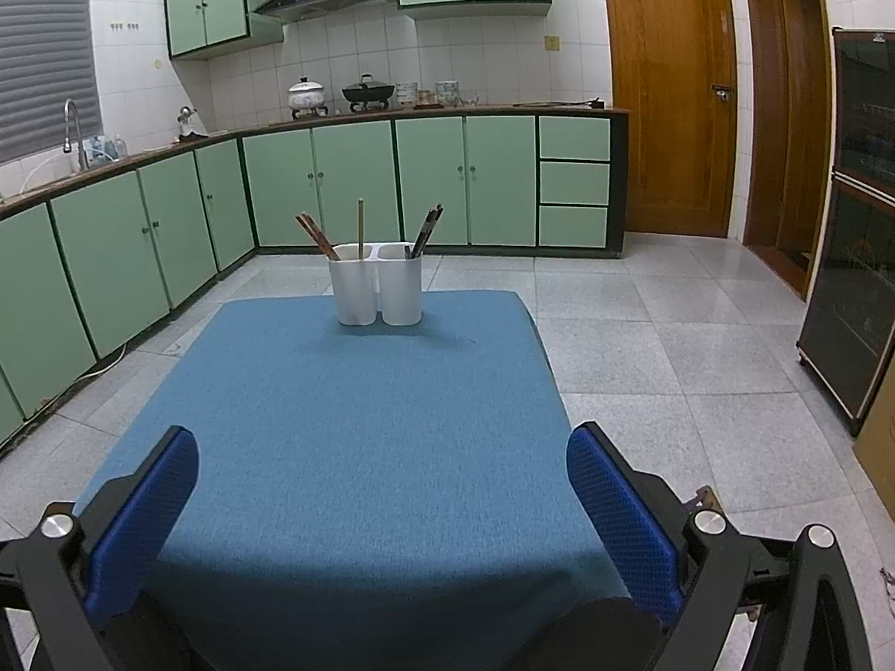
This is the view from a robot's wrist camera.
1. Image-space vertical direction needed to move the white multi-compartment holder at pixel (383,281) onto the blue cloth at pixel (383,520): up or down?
down
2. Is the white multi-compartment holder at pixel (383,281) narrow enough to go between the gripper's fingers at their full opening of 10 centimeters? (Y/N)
N
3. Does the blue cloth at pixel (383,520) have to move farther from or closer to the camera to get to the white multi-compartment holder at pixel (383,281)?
farther
